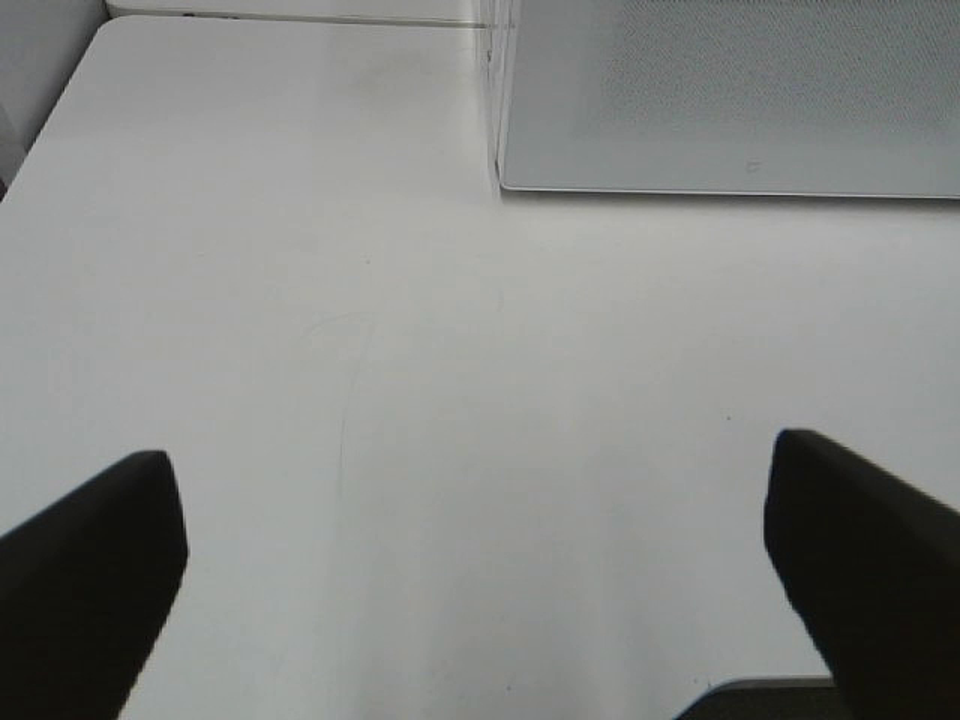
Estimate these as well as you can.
Question: Homework: in the wrist camera image, how far above or below the gripper axis is the microwave at (x=621, y=96) (centimetres)? Reply in plain English.
Answer: In the gripper frame, the vertical correction needed to align with the microwave at (x=621, y=96) is 4.2 centimetres up.

Question: Q: lateral offset of the microwave at (x=621, y=96) from the end effector's fingertips. (in centimetres) Reply in plain English.
Answer: Lining my fingers up with the microwave at (x=621, y=96) takes a sideways move of 9.8 centimetres to the right.

Question: What advance is still needed to bring the fingertips level with the microwave at (x=621, y=96) (centimetres)? Reply in plain English.
Answer: The axial distance from the jaws to the microwave at (x=621, y=96) is 39.1 centimetres.

